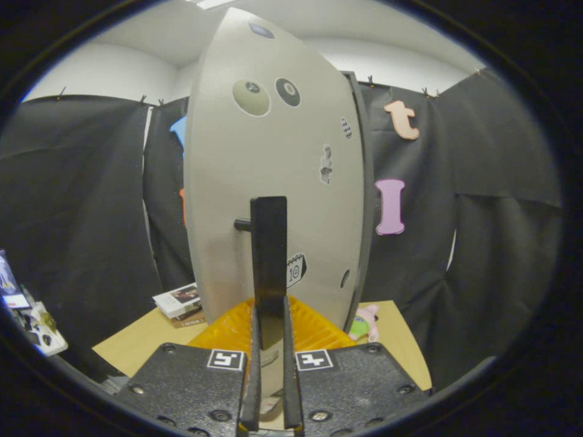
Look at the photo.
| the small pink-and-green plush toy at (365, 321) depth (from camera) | 567 millimetres |
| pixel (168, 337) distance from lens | 521 millimetres |
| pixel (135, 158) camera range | 867 millimetres |
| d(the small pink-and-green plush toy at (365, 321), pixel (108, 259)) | 1316 millimetres |
